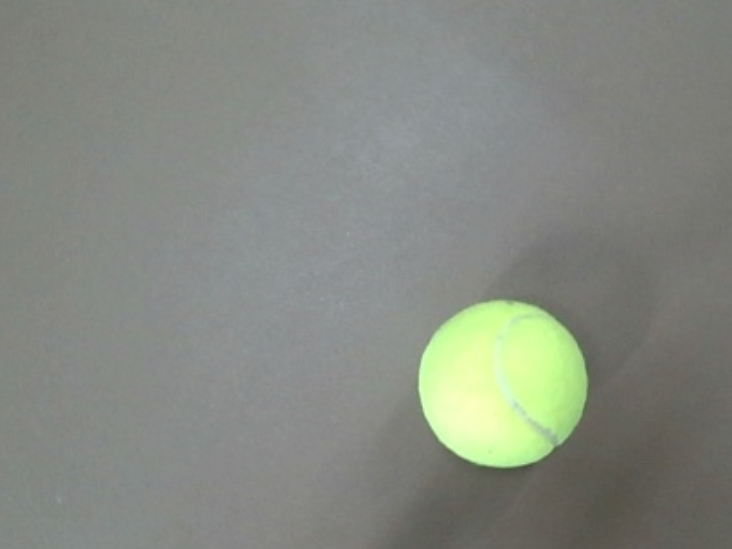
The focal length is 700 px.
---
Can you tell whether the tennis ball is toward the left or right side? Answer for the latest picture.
right
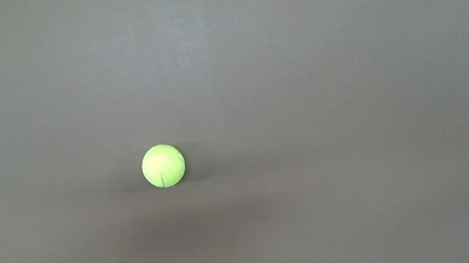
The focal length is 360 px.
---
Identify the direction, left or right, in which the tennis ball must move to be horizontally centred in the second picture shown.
right
